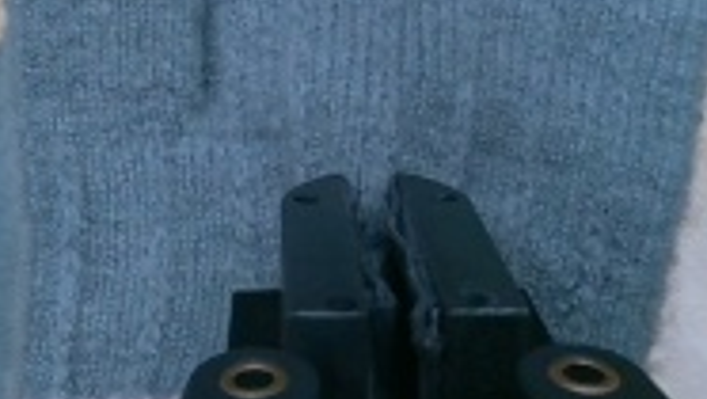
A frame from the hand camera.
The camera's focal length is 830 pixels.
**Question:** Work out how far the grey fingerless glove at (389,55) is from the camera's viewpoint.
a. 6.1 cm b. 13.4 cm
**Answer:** b. 13.4 cm

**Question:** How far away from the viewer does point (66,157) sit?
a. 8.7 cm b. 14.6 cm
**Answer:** b. 14.6 cm

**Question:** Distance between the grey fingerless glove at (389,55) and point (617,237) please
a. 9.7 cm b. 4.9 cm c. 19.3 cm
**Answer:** b. 4.9 cm

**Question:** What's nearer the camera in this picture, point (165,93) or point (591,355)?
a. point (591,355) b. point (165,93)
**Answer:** a. point (591,355)

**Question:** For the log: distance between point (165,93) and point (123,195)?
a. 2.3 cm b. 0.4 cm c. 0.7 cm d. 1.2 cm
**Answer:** a. 2.3 cm

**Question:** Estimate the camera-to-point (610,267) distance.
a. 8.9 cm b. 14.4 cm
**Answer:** b. 14.4 cm

